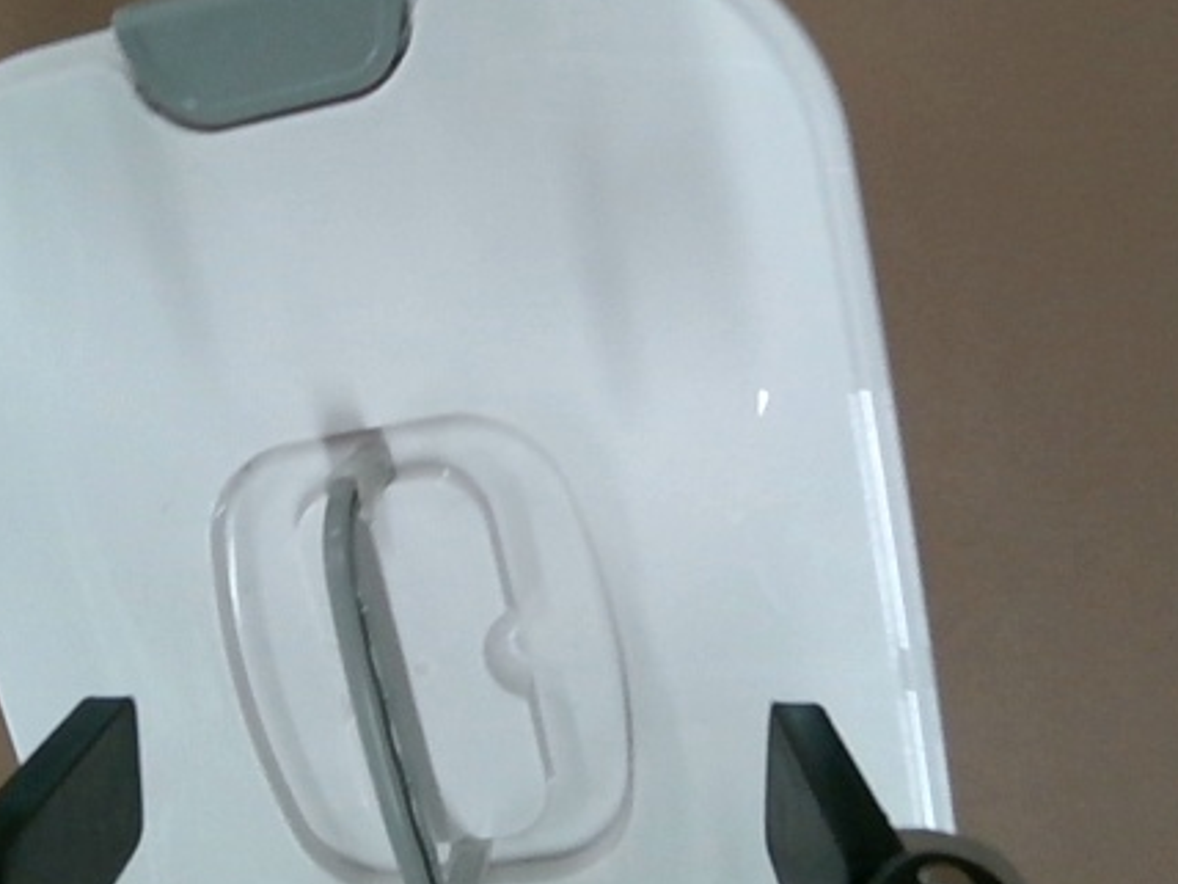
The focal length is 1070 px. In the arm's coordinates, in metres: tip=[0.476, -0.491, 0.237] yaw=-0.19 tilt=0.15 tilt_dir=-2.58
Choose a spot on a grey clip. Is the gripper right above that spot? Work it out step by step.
Grey clip: pixel (295, 34)
Spot straight below the gripper: (517, 548)
Offset right in the image: about -0.043 m
Offset up in the image: about 0.116 m
Image right, in the arm's axes = (cos(yaw), sin(yaw)) = (cos(-0.19), sin(-0.19)) = (0.982, -0.189)
Image up, in the arm's axes = (-sin(yaw), cos(yaw)) = (0.189, 0.982)
Move = offset right * image right + offset up * image up = -0.043 * (0.982, -0.189) + 0.116 * (0.189, 0.982) = (-0.020, 0.122) m
Target = tip + move = (0.476, -0.491) + (-0.020, 0.122) = (0.456, -0.369) m
Length of the move = sqrt((-0.020)^2 + 0.122^2) = 0.124 m
Lined up (within 0.02 m)? 0.124 >= 0.02, so no
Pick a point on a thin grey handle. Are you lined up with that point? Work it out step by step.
Thin grey handle: pixel (441, 882)
Spot straight below the gripper: (517, 548)
Offset right in the image: about -0.020 m
Offset up in the image: about -0.086 m
Image right, in the arm's axes = (cos(yaw), sin(yaw)) = (cos(-0.19), sin(-0.19)) = (0.982, -0.189)
Image up, in the arm's axes = (-sin(yaw), cos(yaw)) = (0.189, 0.982)
Move = offset right * image right + offset up * image up = -0.020 * (0.982, -0.189) + (-0.086) * (0.189, 0.982) = (-0.036, -0.081) m
Target = tip + move = (0.476, -0.491) + (-0.036, -0.081) = (0.440, -0.572) m
Length of the move = sqrt((-0.036)^2 + (-0.081)^2) = 0.089 m
Lined up (within 0.02 m)? 0.089 >= 0.02, so no
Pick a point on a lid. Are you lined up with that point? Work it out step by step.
Lid: pixel (422, 433)
Spot straight below the gripper: (517, 548)
Offset right in the image: about -0.022 m
Offset up in the image: about 0.027 m
Image right, in the arm's axes = (cos(yaw), sin(yaw)) = (cos(-0.19), sin(-0.19)) = (0.982, -0.189)
Image up, in the arm's axes = (-sin(yaw), cos(yaw)) = (0.189, 0.982)
Move = offset right * image right + offset up * image up = -0.022 * (0.982, -0.189) + 0.027 * (0.189, 0.982) = (-0.017, 0.031) m
Target = tip + move = (0.476, -0.491) + (-0.017, 0.031) = (0.459, -0.460) m
Length of the move = sqrt((-0.017)^2 + 0.031^2) = 0.035 m
Lined up (within 0.02 m)? 0.035 >= 0.02, so no
